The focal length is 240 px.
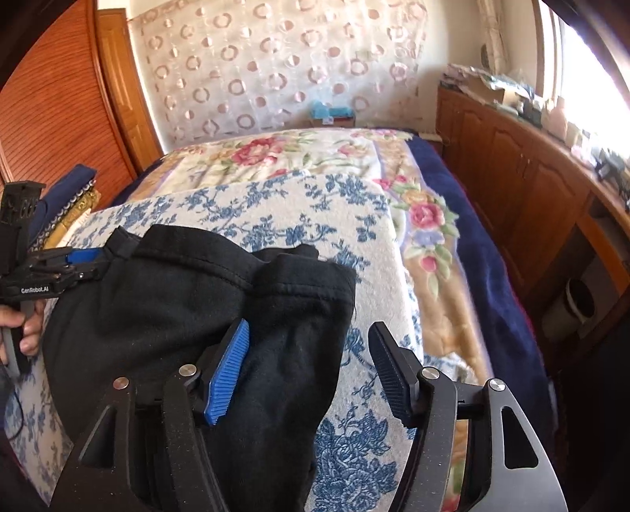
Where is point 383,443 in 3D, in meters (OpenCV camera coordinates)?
(0.039, 0.094, 0.095)

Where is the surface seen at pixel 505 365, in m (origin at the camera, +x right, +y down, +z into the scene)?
(0.358, 0.189, 0.302)

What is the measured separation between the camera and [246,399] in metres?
0.10

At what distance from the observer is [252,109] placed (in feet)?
5.40

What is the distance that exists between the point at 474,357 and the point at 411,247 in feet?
0.99

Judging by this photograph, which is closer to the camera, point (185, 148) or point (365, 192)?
point (365, 192)

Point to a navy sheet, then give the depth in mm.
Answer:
[484, 244], 519 mm

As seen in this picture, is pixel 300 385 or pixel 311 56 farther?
pixel 311 56

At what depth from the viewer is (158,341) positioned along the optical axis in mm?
109

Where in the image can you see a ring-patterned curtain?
(276, 67)

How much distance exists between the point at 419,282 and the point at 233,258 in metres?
0.44

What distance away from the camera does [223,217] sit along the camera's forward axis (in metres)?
0.24

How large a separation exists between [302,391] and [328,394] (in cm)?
1.3

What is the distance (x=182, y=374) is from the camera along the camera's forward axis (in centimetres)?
7.0

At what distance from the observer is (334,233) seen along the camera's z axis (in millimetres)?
205

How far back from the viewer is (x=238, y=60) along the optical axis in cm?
132.4

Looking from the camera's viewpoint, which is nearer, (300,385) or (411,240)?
(300,385)

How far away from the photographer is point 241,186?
0.931 feet

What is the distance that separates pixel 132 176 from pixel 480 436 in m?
1.57
